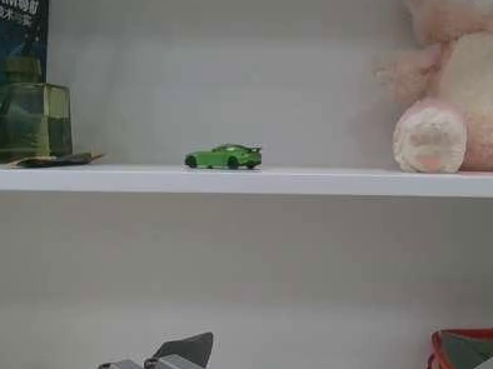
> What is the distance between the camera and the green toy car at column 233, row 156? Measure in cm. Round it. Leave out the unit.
48
